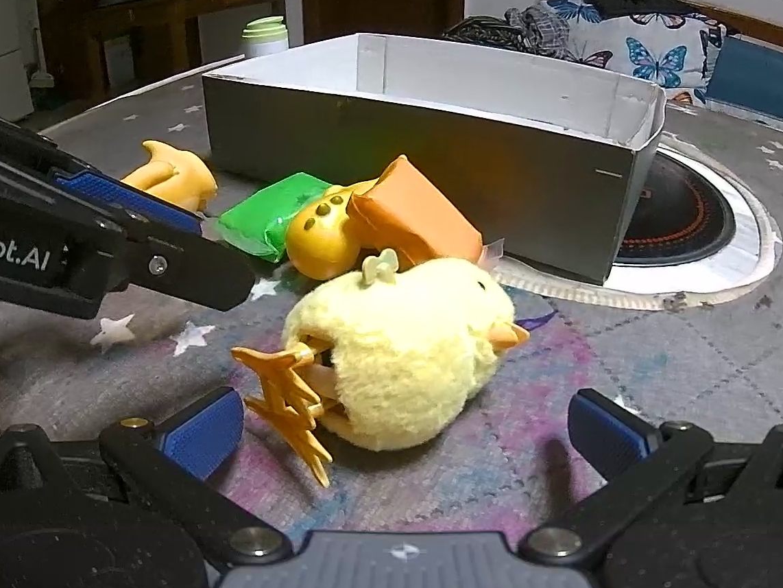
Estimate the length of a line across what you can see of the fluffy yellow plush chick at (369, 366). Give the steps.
Real size ≈ 8.3 cm
Edges: (281, 432), (491, 276)
Size in pixels = √((491 - 281)² + (432 - 276)²) = 262 px
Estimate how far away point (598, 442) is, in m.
0.111
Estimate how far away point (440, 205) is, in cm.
22.8
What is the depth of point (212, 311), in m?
0.219
